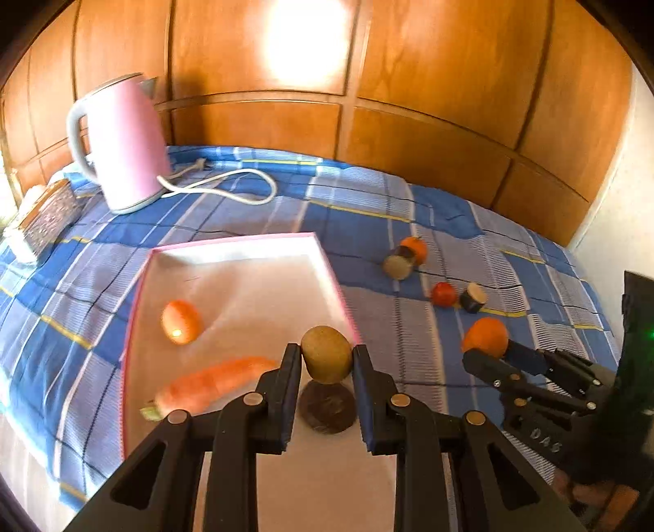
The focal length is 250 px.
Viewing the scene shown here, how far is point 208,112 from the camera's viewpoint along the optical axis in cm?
39.0

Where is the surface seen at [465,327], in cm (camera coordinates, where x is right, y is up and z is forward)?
(16.5, -4.9, 25.9)

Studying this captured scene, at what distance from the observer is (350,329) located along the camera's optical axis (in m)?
0.203

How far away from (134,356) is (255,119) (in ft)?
1.524

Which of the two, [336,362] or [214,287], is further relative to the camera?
[214,287]

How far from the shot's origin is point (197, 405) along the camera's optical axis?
144mm

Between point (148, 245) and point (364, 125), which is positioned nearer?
point (148, 245)

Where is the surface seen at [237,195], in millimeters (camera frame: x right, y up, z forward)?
(-143, 146, 375)

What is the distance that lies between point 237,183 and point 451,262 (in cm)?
37.7

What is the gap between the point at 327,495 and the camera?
0.433 ft

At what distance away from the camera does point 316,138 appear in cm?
44.1

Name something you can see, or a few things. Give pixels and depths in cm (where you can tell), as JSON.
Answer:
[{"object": "white cord", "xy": [226, 194]}, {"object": "pink kettle", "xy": [124, 143]}, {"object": "orange fruit", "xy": [182, 321], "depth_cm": 18.0}, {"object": "brown kiwi", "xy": [325, 354], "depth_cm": 11.2}, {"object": "dark round fruit", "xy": [327, 409], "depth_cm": 15.9}, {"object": "patterned box", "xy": [49, 216]}]

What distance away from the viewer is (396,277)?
0.970 ft

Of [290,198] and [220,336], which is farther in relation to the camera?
[290,198]

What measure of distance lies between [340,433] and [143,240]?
0.341 m

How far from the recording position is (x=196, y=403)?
0.143 metres

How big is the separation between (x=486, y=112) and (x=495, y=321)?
0.462m

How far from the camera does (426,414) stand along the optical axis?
2.61 inches
